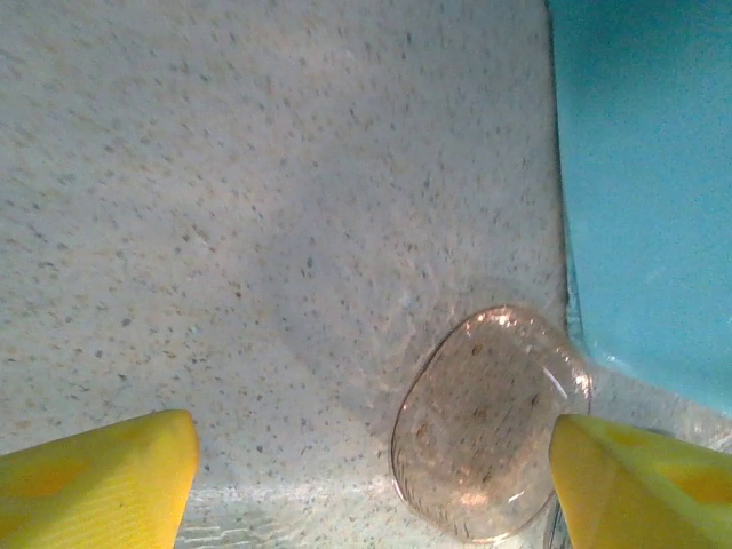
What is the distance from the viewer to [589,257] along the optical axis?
281 mm

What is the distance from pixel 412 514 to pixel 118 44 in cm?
30.6

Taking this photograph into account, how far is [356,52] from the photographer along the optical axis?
24.3 cm

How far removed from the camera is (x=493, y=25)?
0.274 m

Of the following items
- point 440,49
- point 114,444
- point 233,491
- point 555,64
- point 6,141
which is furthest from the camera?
point 555,64

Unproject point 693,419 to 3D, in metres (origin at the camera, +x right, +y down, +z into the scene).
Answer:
(0.283, 0.125, 0.380)

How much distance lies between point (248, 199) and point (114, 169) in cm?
6.2

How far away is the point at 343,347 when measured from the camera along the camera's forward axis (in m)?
0.255

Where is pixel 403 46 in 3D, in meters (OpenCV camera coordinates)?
(0.021, -0.130, 0.253)

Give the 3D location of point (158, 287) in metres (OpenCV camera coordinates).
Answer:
(-0.101, 0.007, 0.216)

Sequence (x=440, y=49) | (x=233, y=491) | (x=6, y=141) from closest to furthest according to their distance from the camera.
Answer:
(x=6, y=141), (x=233, y=491), (x=440, y=49)

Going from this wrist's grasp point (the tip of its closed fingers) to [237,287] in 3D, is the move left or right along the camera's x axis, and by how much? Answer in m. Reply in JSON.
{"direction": "left", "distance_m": 0.068}

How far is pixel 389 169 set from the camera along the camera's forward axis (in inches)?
10.09

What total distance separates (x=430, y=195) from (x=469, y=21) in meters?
0.109

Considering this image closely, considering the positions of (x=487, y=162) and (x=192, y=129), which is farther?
(x=487, y=162)

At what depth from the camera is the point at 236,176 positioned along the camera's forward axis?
22.5cm

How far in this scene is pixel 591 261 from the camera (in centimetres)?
28.0

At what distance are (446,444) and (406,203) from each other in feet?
0.512

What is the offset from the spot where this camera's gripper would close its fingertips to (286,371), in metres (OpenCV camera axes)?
(-0.045, 0.019, 0.150)

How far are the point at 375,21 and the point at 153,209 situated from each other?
15.7 cm

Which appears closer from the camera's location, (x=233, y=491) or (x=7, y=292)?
(x=7, y=292)

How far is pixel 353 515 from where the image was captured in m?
0.266

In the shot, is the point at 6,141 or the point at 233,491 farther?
the point at 233,491

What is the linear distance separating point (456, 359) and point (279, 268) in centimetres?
12.7

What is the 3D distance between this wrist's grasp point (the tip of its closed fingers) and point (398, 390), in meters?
0.182

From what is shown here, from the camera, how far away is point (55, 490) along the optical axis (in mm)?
69

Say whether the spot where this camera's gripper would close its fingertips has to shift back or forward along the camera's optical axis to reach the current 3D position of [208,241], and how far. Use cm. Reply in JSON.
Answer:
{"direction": "forward", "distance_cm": 13.0}
